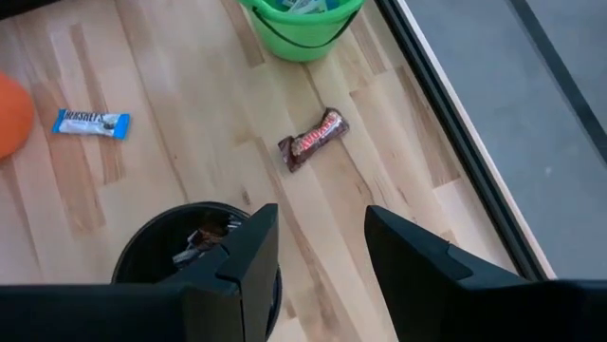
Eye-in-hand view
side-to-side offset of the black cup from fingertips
Left: 0.147 m
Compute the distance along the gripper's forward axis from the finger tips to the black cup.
0.198 m
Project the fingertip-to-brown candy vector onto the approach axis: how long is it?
0.276 m
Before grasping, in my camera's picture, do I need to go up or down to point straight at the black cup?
Down
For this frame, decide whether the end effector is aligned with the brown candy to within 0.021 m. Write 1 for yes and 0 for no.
0
